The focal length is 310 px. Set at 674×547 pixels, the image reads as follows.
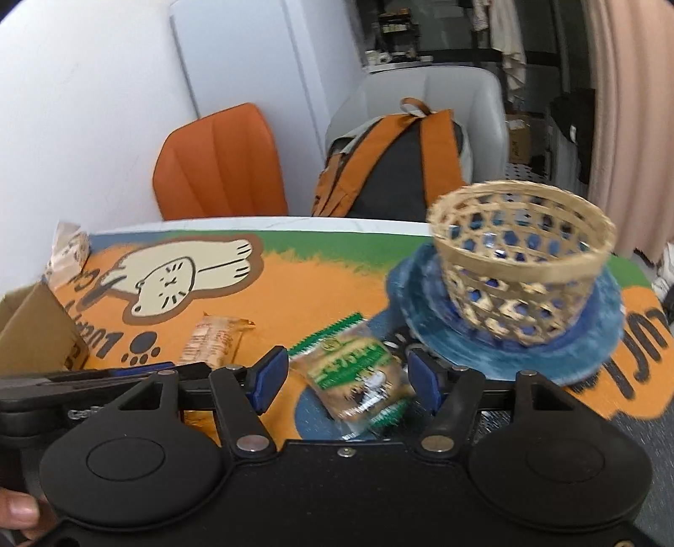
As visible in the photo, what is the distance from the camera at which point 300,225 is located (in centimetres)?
37.1

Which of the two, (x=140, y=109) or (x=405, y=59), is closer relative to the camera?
(x=140, y=109)

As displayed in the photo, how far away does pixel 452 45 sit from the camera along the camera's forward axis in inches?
83.44

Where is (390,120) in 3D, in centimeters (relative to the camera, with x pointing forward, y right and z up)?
(60.4, 9.5, 33.2)

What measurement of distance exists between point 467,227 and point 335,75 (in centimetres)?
92.7

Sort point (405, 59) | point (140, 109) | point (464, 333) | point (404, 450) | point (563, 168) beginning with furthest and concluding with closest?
1. point (405, 59)
2. point (563, 168)
3. point (140, 109)
4. point (464, 333)
5. point (404, 450)

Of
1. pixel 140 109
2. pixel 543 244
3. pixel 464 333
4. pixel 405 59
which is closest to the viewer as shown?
pixel 464 333

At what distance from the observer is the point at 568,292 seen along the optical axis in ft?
0.404

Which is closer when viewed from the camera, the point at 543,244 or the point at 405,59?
the point at 543,244

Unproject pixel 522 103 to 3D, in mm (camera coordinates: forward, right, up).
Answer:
(2012, 1468, 1447)

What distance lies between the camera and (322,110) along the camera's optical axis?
0.855 meters

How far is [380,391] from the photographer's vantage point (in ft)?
0.514

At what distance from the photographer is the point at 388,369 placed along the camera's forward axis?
16.7cm

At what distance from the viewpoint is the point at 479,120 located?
504 mm

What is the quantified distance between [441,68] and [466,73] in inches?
3.05

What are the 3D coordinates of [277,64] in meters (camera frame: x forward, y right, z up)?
(0.787, -0.208, 0.654)

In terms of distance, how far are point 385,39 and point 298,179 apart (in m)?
2.175

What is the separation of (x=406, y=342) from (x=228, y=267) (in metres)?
0.216

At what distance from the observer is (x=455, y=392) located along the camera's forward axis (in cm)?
7.8

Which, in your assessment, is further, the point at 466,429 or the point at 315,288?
the point at 315,288

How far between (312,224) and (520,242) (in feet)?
0.770

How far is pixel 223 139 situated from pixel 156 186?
10.96 inches

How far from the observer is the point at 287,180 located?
1.044 metres
